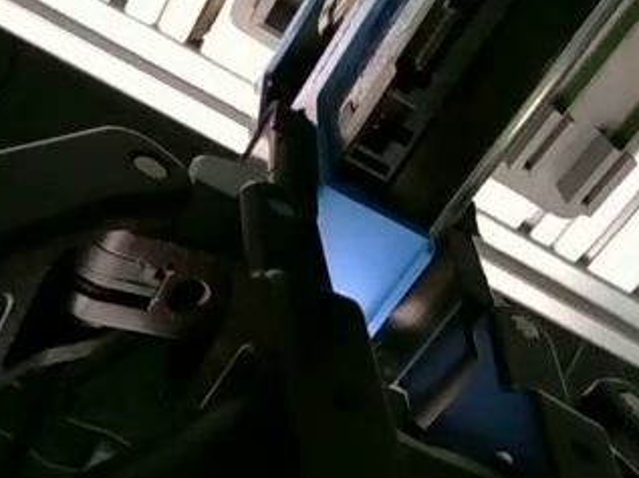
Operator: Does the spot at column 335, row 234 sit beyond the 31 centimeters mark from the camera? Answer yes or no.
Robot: no
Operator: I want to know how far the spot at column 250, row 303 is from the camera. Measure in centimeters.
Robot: 9.8 centimeters
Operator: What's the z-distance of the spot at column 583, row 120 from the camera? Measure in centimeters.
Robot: 38.9 centimeters
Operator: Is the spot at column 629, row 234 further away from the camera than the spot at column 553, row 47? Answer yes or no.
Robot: yes
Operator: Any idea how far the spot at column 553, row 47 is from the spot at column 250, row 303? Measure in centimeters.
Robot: 6.9 centimeters
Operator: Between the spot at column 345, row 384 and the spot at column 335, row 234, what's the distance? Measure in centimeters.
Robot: 5.2 centimeters
